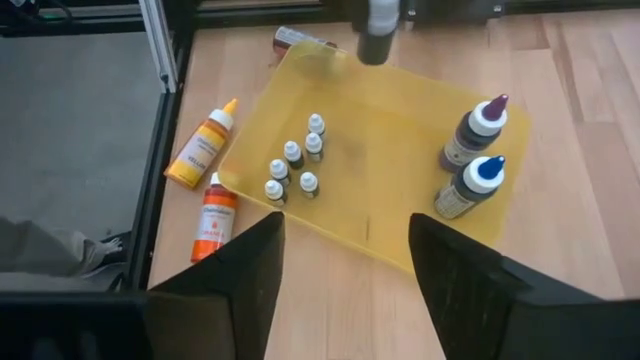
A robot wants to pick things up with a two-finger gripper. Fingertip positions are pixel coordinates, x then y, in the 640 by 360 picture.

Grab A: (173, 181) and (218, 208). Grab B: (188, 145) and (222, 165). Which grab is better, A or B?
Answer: B

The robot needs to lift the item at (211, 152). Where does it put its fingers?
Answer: [[170, 158], [216, 187]]

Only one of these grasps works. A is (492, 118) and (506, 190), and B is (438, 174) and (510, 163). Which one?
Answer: B

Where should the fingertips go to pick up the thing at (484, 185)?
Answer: [[451, 150], [503, 214]]

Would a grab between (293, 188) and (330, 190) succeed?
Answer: Yes

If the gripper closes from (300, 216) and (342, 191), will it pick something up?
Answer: No

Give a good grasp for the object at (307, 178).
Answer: [[294, 195], [328, 185]]

